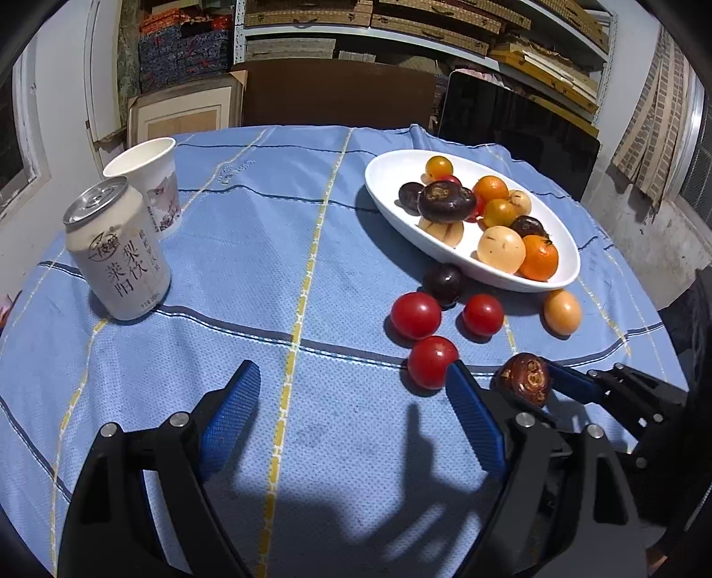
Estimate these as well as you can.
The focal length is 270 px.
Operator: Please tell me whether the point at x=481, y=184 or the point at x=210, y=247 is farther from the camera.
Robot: Comparing how far the point at x=481, y=184 and the point at x=210, y=247 are from the camera, the farther is the point at x=481, y=184.
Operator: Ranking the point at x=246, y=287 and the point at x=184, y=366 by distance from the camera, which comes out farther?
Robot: For the point at x=246, y=287 versus the point at x=184, y=366, the deeper object is the point at x=246, y=287.
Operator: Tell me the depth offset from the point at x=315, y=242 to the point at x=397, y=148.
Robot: The front-to-back separation from the point at x=315, y=242 back to the point at x=397, y=148 is 195 millimeters.
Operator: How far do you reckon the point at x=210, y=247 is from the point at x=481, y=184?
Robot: The point at x=210, y=247 and the point at x=481, y=184 are 288 millimeters apart.
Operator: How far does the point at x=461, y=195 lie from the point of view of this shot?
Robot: Along the camera's viewing axis, the point at x=461, y=195 is 192 millimeters out.
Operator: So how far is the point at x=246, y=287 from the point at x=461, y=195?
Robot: A straight line from the point at x=246, y=287 to the point at x=461, y=195 would be 177 millimeters long.
